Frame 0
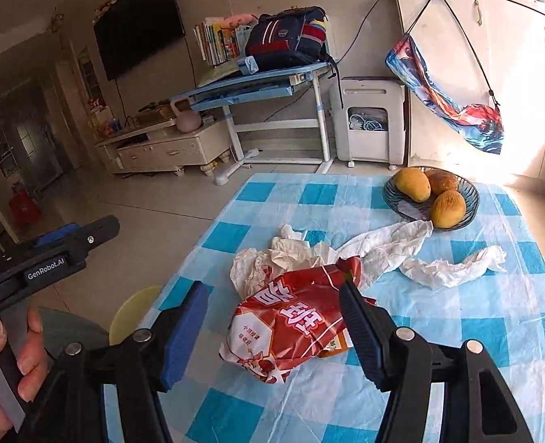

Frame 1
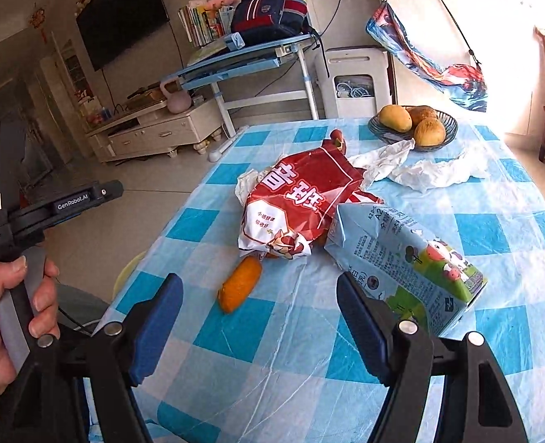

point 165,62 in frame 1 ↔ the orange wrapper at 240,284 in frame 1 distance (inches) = 80.5
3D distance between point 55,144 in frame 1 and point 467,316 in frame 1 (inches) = 212.3
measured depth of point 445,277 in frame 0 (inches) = 7.7
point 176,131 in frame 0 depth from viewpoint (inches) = 62.1
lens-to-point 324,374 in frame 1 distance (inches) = 5.8
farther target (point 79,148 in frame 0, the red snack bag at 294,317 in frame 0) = point 79,148 in frame 0
